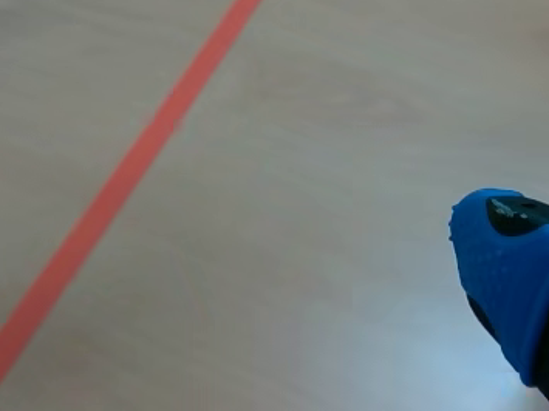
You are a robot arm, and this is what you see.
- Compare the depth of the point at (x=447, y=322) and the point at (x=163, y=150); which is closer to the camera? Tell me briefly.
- The nearer one is the point at (x=447, y=322).
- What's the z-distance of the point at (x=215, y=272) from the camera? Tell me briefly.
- 35.7 cm or so.
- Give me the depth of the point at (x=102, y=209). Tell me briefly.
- Roughly 38.6 cm.
